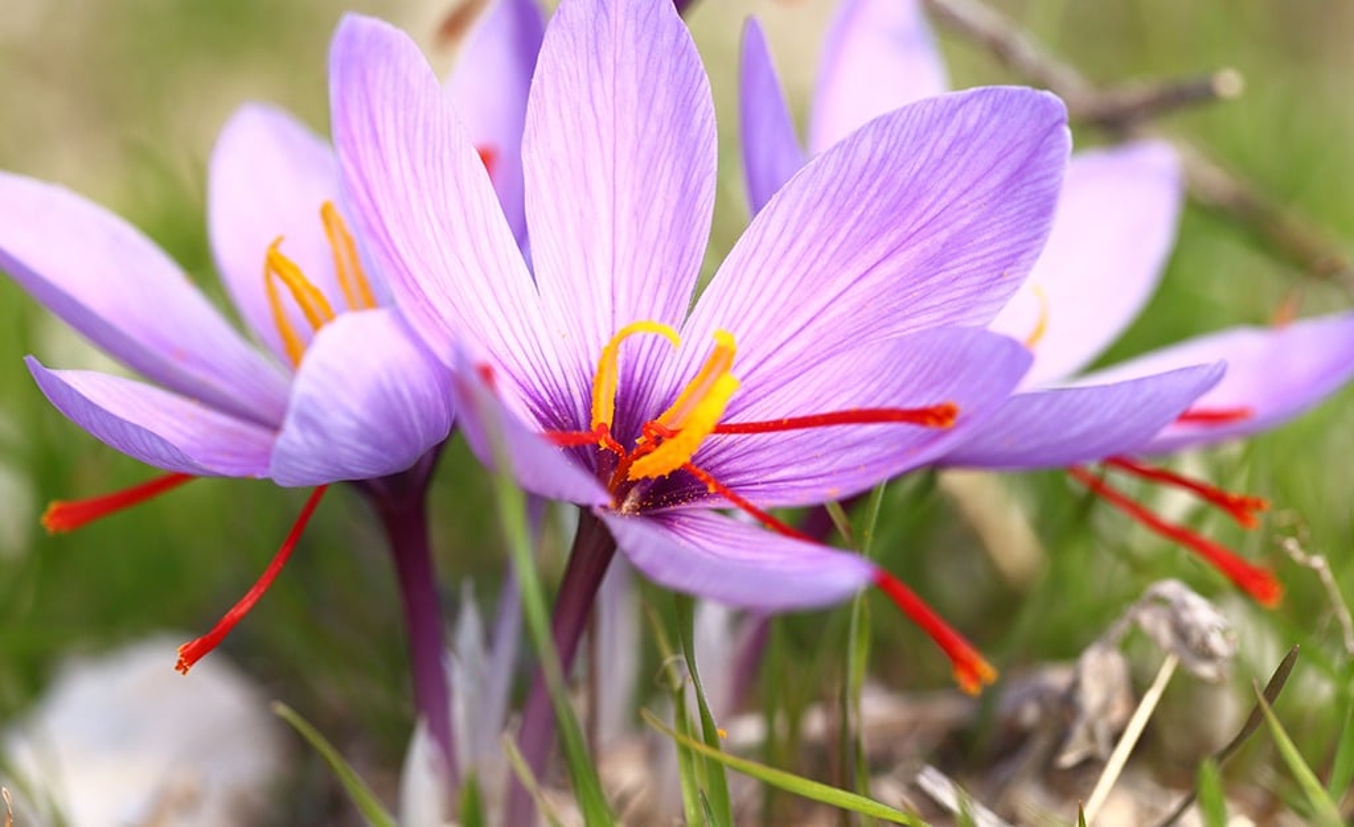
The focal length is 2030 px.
Prompt: the purple stem at column 418, row 599, width
Roughly is fine.
Response: 4 millimetres

Prompt: What's the distance from my viewpoint to the purple stem at column 418, row 599? Roughly is fine.
Response: 191 millimetres

